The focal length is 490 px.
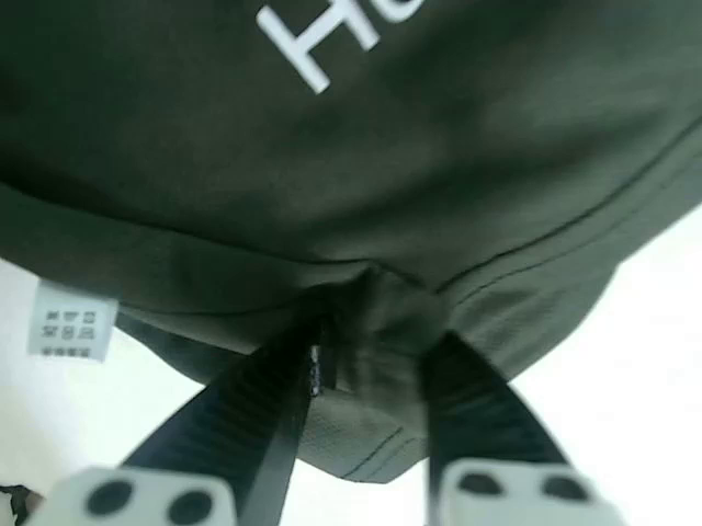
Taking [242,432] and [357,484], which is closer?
[242,432]

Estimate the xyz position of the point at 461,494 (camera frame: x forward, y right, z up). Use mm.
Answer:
(72, 15, -34)

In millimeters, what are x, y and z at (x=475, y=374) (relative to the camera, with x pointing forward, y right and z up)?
(108, 25, -24)

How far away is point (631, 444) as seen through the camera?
0.169 m

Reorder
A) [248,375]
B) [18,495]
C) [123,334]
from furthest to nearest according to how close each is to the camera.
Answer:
[18,495] → [123,334] → [248,375]

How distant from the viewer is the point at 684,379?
0.155 meters

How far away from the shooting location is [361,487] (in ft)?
0.614

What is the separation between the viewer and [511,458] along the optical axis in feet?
0.271

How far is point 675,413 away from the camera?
0.531 feet

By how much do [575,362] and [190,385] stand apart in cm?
12.6

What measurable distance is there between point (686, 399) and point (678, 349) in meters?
0.021

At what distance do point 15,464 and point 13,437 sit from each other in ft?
0.050

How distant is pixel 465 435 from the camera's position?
3.50 inches

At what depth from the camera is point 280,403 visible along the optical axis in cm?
10.1

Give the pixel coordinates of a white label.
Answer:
(71, 320)

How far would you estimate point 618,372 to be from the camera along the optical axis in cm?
15.5

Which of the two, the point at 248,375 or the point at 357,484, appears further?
the point at 357,484

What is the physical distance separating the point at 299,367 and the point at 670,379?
11.9 cm
